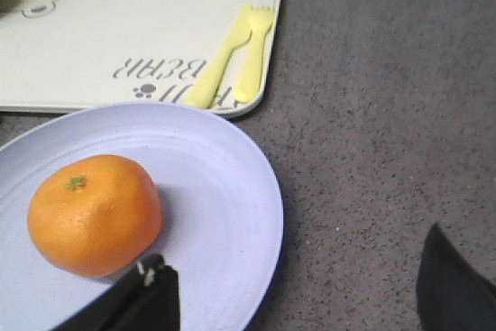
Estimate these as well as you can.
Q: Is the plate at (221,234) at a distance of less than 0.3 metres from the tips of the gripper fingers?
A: yes
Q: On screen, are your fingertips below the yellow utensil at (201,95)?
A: yes
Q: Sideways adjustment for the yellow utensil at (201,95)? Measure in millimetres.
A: 77 millimetres left
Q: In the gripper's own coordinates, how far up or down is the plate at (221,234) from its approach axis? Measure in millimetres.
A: 78 millimetres down
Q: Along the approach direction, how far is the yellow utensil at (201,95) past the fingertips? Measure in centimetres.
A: 27.6 centimetres
